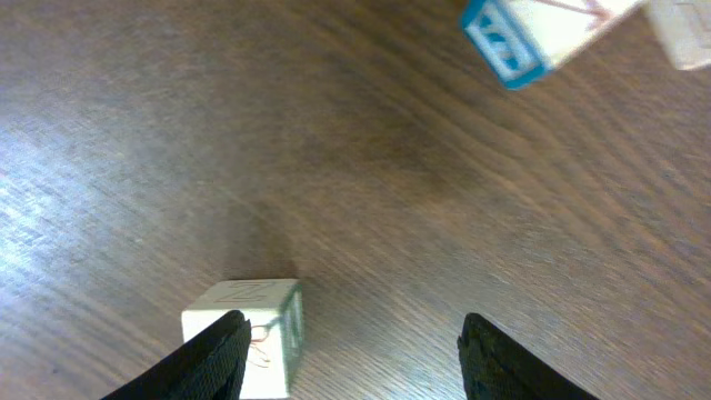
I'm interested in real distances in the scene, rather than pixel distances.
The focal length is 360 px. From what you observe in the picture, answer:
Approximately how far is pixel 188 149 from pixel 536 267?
0.139 meters

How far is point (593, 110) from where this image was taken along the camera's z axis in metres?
0.130

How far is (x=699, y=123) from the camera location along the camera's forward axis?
0.129 metres

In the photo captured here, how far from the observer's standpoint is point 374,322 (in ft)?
0.458

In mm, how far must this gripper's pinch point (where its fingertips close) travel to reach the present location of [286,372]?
34

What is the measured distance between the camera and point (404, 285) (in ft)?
0.453

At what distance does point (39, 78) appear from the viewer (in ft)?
0.452

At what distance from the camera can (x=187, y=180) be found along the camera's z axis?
0.454ft

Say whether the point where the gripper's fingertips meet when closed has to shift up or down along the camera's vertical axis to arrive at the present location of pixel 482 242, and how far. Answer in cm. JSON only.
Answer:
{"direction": "up", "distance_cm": 1.8}

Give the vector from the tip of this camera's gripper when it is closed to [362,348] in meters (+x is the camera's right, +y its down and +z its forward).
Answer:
(0.004, 0.024, 0.046)

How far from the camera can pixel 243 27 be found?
13.3 cm

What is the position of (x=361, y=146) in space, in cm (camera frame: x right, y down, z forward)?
(0.3, -2.0, 13.5)

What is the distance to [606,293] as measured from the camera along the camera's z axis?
0.443 ft

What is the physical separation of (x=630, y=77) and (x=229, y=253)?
16.2cm

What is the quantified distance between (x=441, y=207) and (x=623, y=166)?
0.224 feet

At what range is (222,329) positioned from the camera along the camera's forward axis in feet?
0.265

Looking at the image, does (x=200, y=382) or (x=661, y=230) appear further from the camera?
(x=661, y=230)

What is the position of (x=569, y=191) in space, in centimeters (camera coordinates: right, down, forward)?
(8.0, -0.3, 13.3)

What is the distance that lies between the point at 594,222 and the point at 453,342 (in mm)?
70

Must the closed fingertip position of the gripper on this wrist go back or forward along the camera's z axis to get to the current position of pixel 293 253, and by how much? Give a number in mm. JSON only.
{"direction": "forward", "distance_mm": 44}

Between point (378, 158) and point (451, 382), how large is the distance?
0.301 feet

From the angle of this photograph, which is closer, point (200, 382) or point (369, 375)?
point (200, 382)

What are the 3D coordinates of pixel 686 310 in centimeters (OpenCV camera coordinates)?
(12.6, 4.2, 13.4)

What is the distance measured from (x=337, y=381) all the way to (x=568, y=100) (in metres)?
0.138

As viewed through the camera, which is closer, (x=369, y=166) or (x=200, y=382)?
(x=200, y=382)
